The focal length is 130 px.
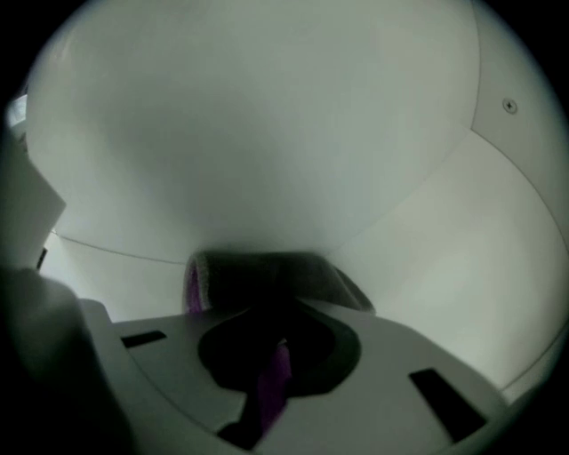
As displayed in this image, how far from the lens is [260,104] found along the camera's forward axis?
0.180ft

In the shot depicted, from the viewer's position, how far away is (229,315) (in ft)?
0.22
